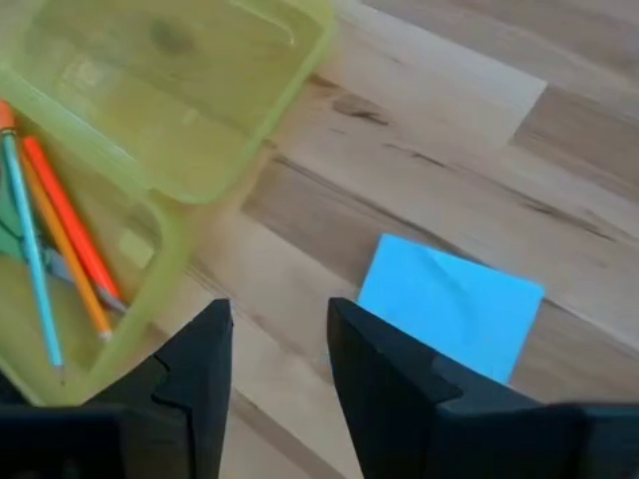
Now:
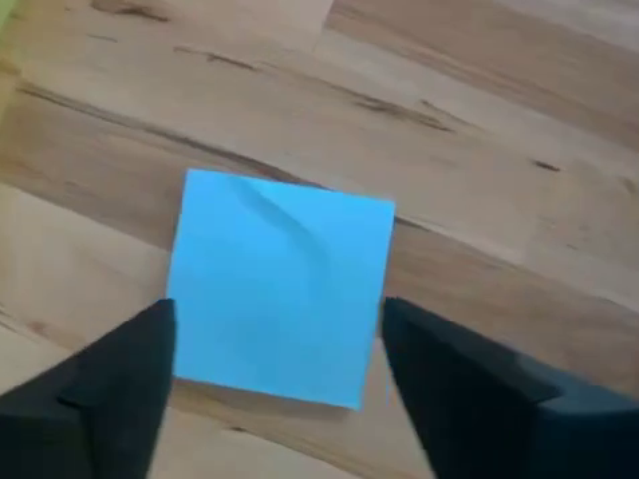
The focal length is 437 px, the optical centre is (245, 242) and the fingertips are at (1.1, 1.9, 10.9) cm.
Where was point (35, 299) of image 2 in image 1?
[259, 299]
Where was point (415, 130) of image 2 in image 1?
[574, 232]
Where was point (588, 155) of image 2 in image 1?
out of view
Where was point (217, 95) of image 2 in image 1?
[413, 182]
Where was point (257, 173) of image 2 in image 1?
[434, 243]
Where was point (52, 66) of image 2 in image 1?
[299, 145]
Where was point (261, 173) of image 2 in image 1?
[437, 244]
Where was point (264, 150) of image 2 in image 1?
[442, 228]
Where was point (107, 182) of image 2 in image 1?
[322, 231]
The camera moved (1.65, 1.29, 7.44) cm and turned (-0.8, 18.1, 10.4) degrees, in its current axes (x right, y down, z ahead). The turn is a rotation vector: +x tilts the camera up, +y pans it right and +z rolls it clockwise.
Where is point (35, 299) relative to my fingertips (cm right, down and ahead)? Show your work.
In image 1: (259, 299)
Lens distortion: small
Corrected for the turn = (259, 299) rotated by (0.8, -18.1, -10.4) degrees = (129, 304)
Disparity in x = 129 - 35 = 94 px
Pixels from centre = 129 - 245 = -116 px
Depth = (focal length * move right - pixels from centre * move ahead) / disparity = (437 * 1.65 - (-116) * 7.44) / 94 = (721.05 - (-863.04)) / 94 = 1584.09 / 94 = 16.9 cm
Right of the camera = (x - centre x) * depth / focal length = (35 - 245) * 16.9 / 437 = -8.1 cm
Down from the camera = (y - centre y) * depth / focal length = (299 - 242) * 16.9 / 437 = 2.2 cm
Offset = (right, down, depth) - fingertips = (-8.1, 2.2, 16.9) - (1.1, 1.9, 10.9) = (-9.2, 0.3, 6.0) cm
Would closing now pinch that exact spot? no
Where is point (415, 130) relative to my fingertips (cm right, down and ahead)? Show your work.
In image 1: (574, 232)
Lens distortion: small
Corrected for the turn = (574, 232) rotated by (0.8, -18.1, -10.4) degrees = (389, 189)
Disparity in y = 189 - 130 = 59 px
Pixels from centre = 189 - 242 = -53 px
Depth = (focal length * move down - pixels from centre * move ahead) / disparity = (437 * 1.29 - (-53) * 7.44) / 59 = (563.73 - (-394.32)) / 59 = 958.05 / 59 = 16.2 cm
Right of the camera = (x - centre x) * depth / focal length = (415 - 245) * 16.2 / 437 = 6.3 cm
Down from the camera = (y - centre y) * depth / focal length = (130 - 242) * 16.2 / 437 = -4.2 cm
Offset = (right, down, depth) - fingertips = (6.3, -4.2, 16.2) - (1.1, 1.9, 10.9) = (5.2, -6.1, 5.3) cm
Would closing now pinch that exact spot? no
